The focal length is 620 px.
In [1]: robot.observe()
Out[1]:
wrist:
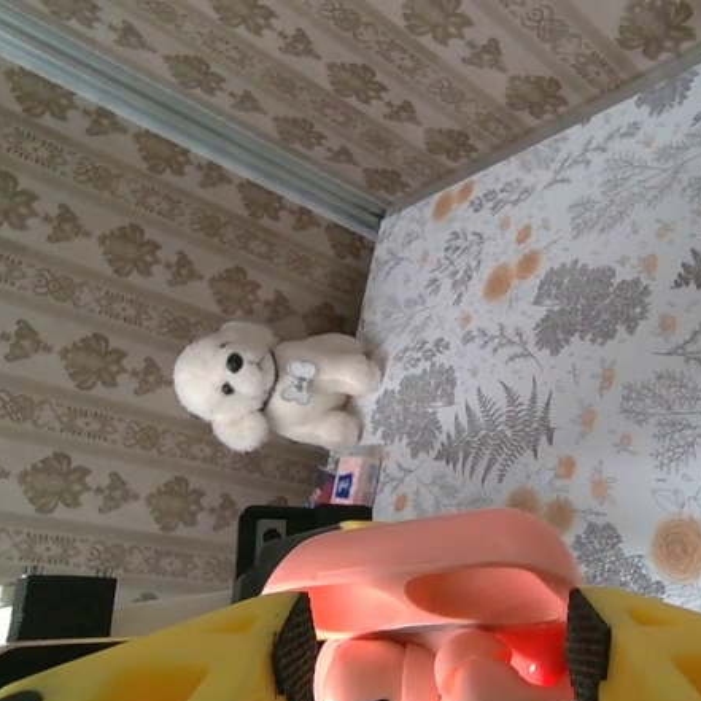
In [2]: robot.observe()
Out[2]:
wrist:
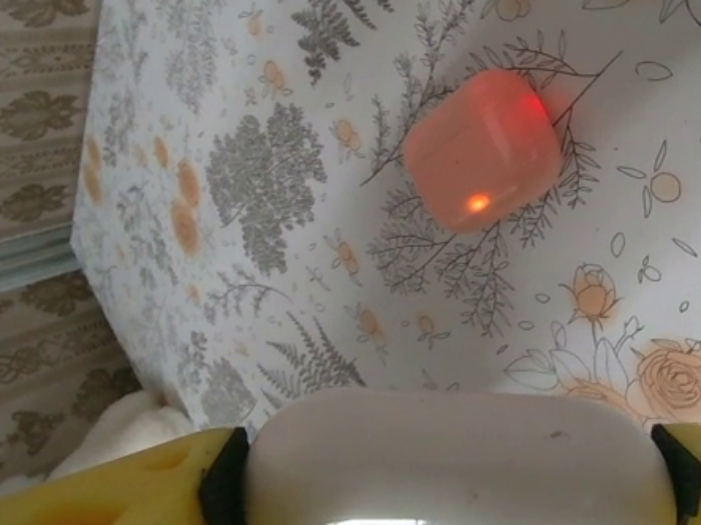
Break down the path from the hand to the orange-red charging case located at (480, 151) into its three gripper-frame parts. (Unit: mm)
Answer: right 11 mm / up 8 mm / forward 119 mm
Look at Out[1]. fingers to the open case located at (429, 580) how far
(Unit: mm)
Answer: 9 mm
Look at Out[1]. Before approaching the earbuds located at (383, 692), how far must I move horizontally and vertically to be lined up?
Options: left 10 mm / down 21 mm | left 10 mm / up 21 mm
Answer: left 10 mm / down 21 mm
